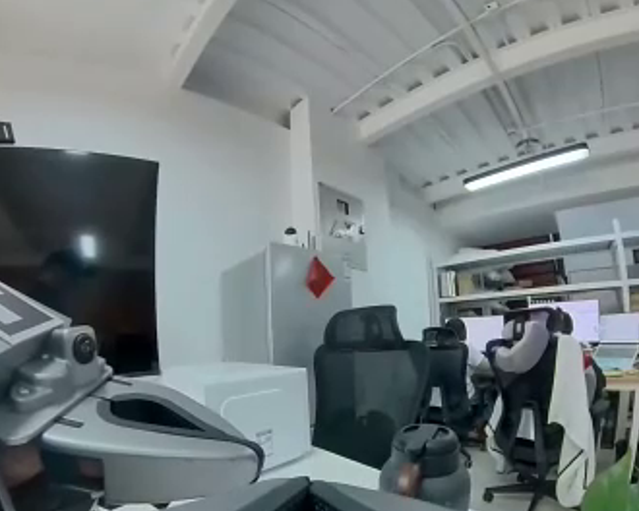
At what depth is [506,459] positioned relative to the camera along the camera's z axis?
1153mm

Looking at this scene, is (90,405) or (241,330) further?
(241,330)

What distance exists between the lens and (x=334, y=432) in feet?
3.437

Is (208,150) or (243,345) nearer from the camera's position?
(243,345)

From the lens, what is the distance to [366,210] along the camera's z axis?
238.2cm

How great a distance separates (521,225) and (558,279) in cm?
132.9

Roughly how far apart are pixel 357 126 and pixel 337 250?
1.228 meters

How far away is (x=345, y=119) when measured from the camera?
249.8 centimetres

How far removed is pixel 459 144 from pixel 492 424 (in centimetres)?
259.2

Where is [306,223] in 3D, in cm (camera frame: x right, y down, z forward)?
(-8.4, -21.6, 200.0)

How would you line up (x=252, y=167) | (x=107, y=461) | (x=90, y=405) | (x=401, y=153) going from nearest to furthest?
(x=107, y=461) → (x=90, y=405) → (x=252, y=167) → (x=401, y=153)

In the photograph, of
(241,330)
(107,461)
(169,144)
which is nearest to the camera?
(107,461)

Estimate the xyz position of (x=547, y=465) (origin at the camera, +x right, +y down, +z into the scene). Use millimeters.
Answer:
(1155, 950, 974)

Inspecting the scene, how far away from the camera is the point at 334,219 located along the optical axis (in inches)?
82.64

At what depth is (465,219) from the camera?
3.693 metres

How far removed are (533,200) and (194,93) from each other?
3.550 metres

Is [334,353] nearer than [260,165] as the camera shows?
Yes

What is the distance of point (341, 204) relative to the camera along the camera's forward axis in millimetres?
2192

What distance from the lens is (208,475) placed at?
0.348ft

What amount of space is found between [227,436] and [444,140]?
10.526 ft

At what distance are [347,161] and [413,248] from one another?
132.5 centimetres

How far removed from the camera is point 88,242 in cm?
73.7

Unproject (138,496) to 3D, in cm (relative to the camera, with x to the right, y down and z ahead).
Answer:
(-8.6, 10.6, 9.0)
